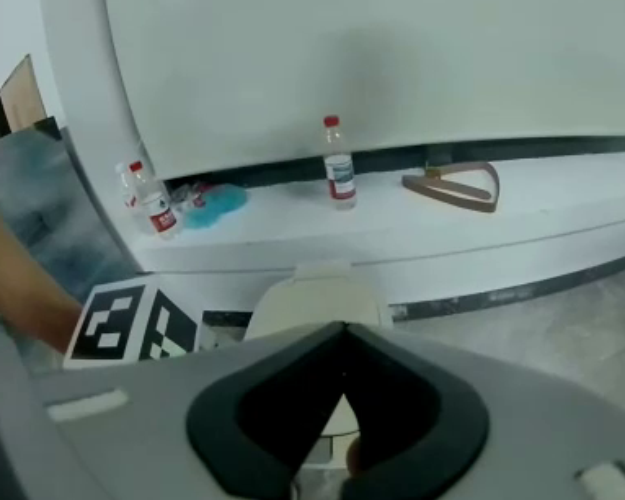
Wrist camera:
- In terms of distance to the camera, which is greater: the spot at pixel (443, 62) or the spot at pixel (180, 67)?
= spot at pixel (180, 67)
- In terms of distance to the camera, which is greater: the spot at pixel (273, 278) or the lid near (310, 308)?
= spot at pixel (273, 278)
- In terms of distance to the camera, which is greater: the spot at pixel (146, 263) or the white ledge near (555, 200)?
= spot at pixel (146, 263)
- In terms of distance to the camera, which is greater: the spot at pixel (351, 116) or the spot at pixel (224, 226)?
= spot at pixel (224, 226)
- Next, the distance between the white ledge near (555, 200) and the lid near (310, 308). I need it in metres. Digits only.
= 0.632
- How far apart, point to point, are the spot at pixel (224, 226) and the spot at pixel (146, 263), in metres? Digits only.
= 0.297
- Range to the spot at pixel (492, 54), in metres? Digits only.
= 0.376
